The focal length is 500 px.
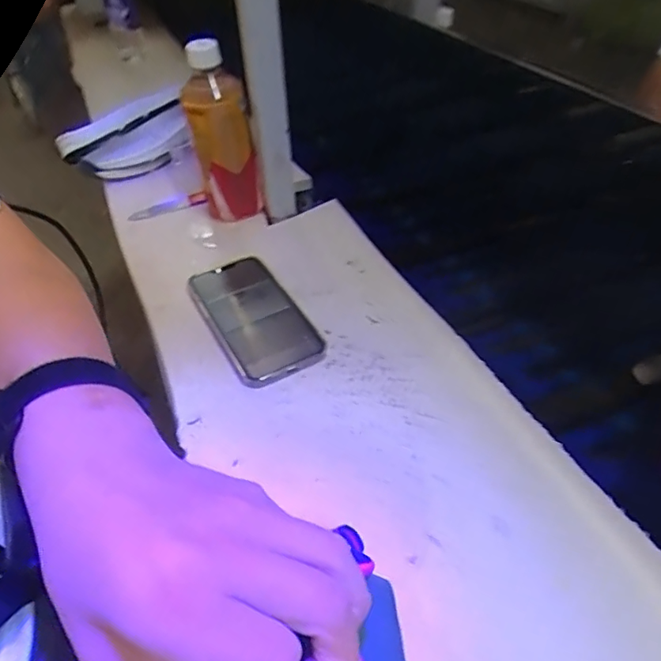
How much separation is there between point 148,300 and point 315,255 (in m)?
0.181

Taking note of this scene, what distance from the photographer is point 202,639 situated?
179 millimetres

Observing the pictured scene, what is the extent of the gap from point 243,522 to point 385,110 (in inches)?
41.68

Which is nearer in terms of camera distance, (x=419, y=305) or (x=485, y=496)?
(x=485, y=496)

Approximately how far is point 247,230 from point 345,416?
0.284 metres

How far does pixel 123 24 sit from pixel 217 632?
1236mm

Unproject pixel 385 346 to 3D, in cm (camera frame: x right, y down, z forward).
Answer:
(4.9, 1.4, 45.0)

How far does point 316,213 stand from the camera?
0.599 metres

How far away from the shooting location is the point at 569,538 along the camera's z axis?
1.061ft

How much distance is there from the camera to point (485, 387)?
16.43 inches

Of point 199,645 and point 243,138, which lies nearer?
point 199,645

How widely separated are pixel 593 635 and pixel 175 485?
0.248 m

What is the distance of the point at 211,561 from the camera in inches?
7.71

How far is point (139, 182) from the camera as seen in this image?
678mm

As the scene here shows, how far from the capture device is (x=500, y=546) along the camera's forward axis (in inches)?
12.68

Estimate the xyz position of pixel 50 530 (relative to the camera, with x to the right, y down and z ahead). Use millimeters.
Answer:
(-120, 85, 215)

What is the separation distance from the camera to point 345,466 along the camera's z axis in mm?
369

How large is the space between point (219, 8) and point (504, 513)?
0.816 m

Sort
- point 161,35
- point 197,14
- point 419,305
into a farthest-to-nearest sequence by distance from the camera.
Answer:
point 161,35 > point 197,14 > point 419,305

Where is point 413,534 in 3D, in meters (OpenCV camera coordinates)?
(0.055, 0.134, 0.330)

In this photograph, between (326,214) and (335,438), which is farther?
(326,214)

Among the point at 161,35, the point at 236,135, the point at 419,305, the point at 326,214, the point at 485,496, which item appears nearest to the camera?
the point at 485,496
